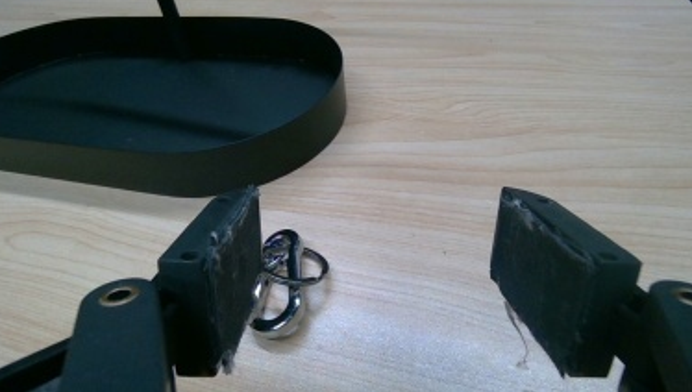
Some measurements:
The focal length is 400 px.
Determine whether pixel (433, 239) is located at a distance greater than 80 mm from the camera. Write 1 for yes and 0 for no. 1
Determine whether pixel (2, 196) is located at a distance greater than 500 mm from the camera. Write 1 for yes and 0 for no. 0
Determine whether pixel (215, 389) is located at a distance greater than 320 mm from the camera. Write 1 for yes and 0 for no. 0
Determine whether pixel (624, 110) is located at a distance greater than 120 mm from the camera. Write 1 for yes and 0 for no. 1
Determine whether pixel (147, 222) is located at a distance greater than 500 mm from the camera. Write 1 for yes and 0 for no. 0
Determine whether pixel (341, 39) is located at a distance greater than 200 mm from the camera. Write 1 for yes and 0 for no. 1
